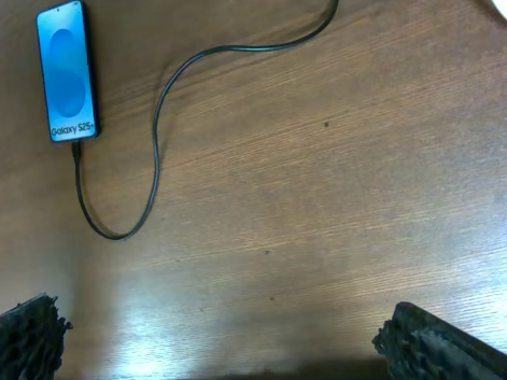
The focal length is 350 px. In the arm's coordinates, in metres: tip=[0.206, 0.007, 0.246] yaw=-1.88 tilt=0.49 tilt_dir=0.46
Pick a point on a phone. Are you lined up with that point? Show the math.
Phone: pixel (60, 22)
Spot straight below the gripper: (320, 203)
Offset right in the picture: about -0.302 m
Offset up in the picture: about 0.204 m
Picture right, in the arm's axes = (cos(yaw), sin(yaw)) = (cos(-1.88), sin(-1.88)) = (-0.304, -0.953)
Picture up, in the arm's axes = (-sin(yaw), cos(yaw)) = (0.953, -0.304)
Move = offset right * picture right + offset up * picture up = -0.302 * (-0.304, -0.953) + 0.204 * (0.953, -0.304) = (0.286, 0.226) m
Goal = tip + move = (0.206, 0.007) + (0.286, 0.226) = (0.492, 0.233) m
Length of the move = sqrt(0.286^2 + 0.226^2) = 0.365 m
Lined up (within 0.02 m)? 0.365 >= 0.02, so no
